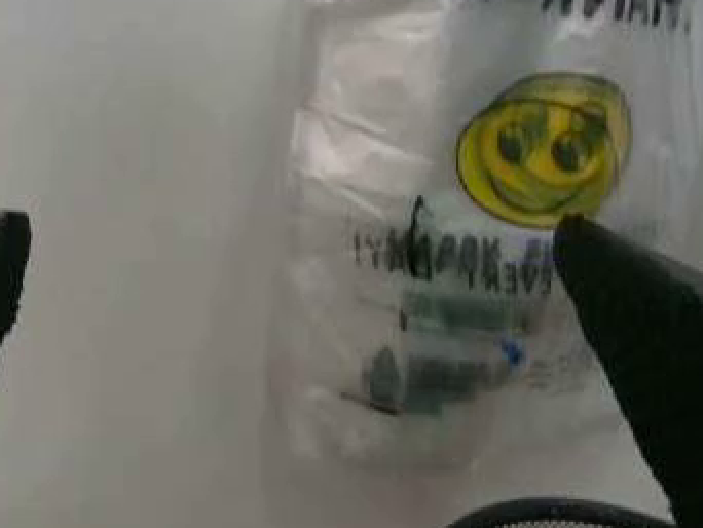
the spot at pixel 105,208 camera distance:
46.0cm
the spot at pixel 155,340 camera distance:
49.5cm
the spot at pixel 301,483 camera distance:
55.1cm
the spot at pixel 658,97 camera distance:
47.4cm
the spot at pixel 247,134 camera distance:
46.2cm
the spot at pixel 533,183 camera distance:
45.8cm
